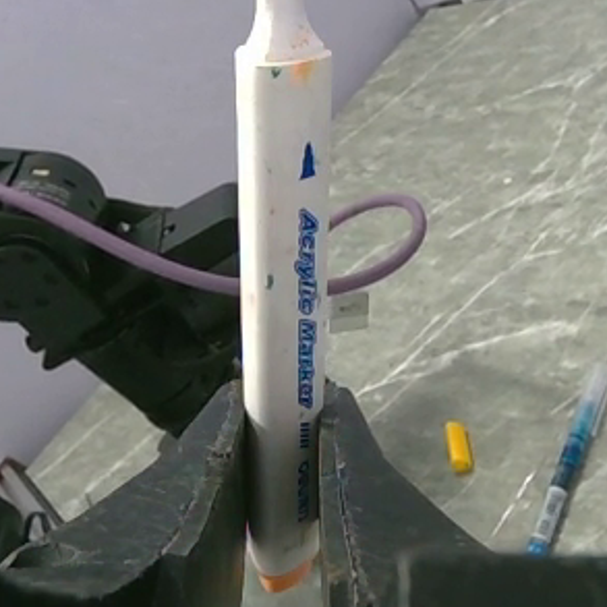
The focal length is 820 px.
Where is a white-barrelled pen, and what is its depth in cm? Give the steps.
Position in the image: (282, 63)
Edges: (241, 230), (326, 230)
Size in pixels = 326 − 241 = 85 px
Real size ≈ 1.1 cm
Distance = focal length × real size / size in pixels = 820 × 1.1 / 85 = 10.6 cm
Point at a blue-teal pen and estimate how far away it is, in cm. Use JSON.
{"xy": [595, 398], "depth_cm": 45.5}
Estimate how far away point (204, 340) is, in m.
0.401
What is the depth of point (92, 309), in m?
0.370
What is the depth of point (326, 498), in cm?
9.3
